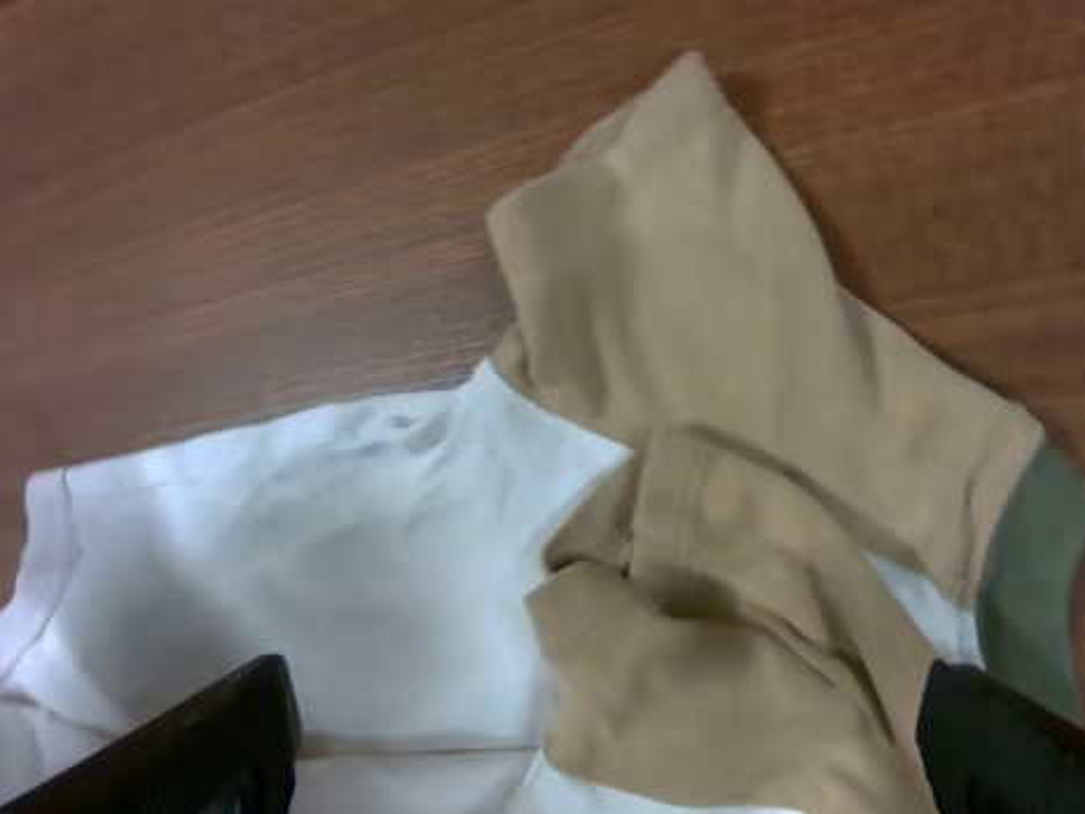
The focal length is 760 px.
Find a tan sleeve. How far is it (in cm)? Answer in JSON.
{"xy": [693, 326], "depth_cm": 18.9}
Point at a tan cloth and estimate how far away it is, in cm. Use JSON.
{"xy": [740, 653], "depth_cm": 16.6}
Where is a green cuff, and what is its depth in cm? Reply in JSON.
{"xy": [1046, 527], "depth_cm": 15.1}
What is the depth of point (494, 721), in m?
0.194
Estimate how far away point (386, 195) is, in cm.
23.3
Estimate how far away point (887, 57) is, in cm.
18.1
